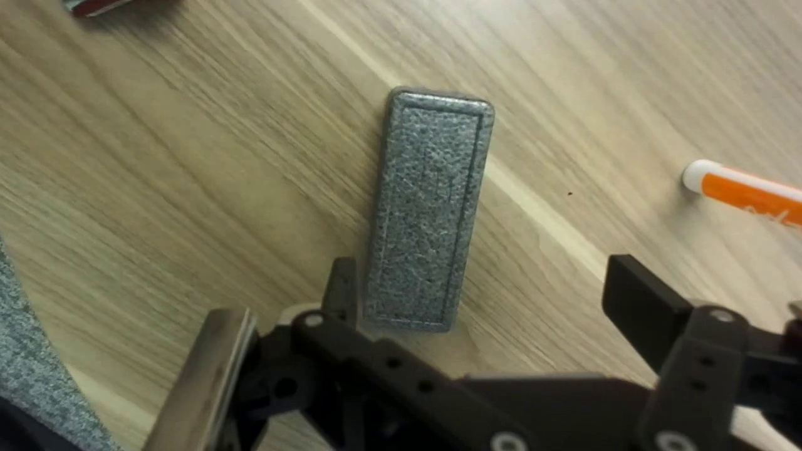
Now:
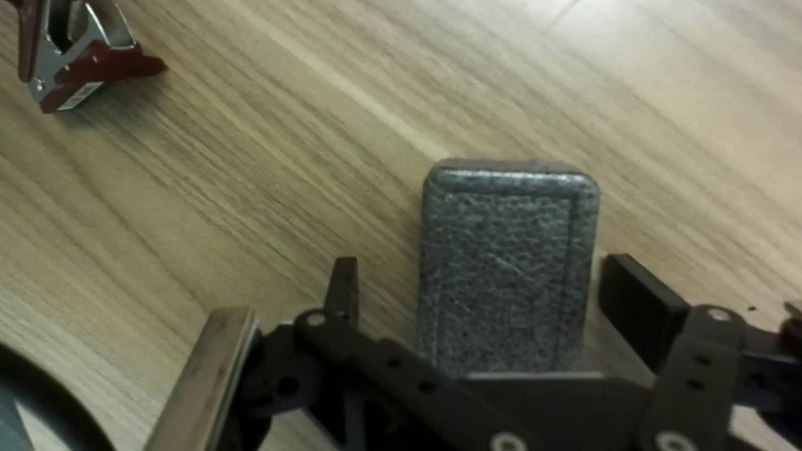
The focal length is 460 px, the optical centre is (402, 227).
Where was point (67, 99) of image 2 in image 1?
[100, 8]
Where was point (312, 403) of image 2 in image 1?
on the gripper
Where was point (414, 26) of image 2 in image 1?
out of view
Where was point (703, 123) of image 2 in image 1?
[554, 78]
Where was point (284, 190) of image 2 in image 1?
[278, 99]
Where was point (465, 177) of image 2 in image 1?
[417, 98]
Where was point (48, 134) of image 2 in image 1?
[65, 35]
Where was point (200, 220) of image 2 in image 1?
[206, 119]
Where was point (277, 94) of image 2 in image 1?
[278, 26]
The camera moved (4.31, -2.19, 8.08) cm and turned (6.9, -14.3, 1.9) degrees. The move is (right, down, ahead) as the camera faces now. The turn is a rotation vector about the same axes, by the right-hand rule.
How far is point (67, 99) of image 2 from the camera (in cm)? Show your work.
Match in image 1: (100, 8)
Lens distortion: small
Without the rotation = (100, 8) rotated by (-6.9, 14.3, -1.9) degrees = (248, 100)
Parallax in x = 248 - 67 = 181 px
Pixels from centre = 248 - 402 = -154 px
Depth = (focal length * move right - pixels from centre * move ahead) / parallax = (460 * 4.31 - (-154) * 8.08) / 181 = (1982.6 - (-1244.32)) / 181 = 3226.92 / 181 = 17.8 cm
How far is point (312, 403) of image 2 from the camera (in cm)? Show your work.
Match in image 1: it moves with the camera, so can't triangulate
Depth ~ 11.5 cm
